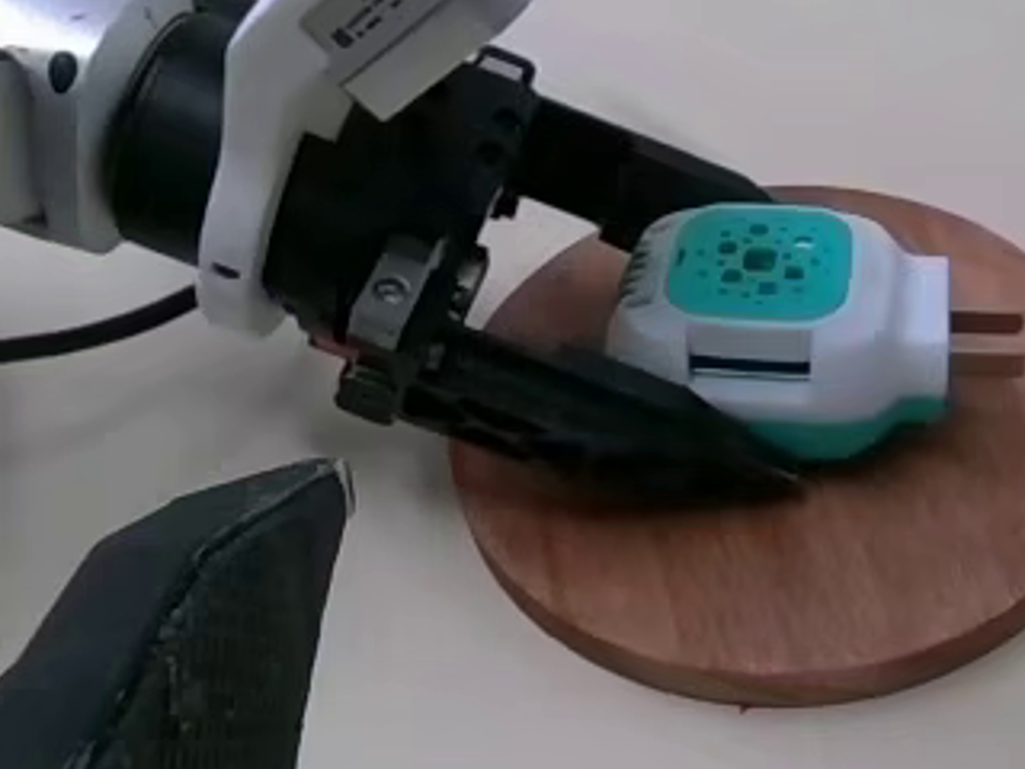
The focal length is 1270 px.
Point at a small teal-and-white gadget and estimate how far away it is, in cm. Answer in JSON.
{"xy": [792, 315], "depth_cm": 22.7}
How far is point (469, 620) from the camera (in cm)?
24.0
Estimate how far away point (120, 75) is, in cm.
22.0
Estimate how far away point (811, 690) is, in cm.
21.8
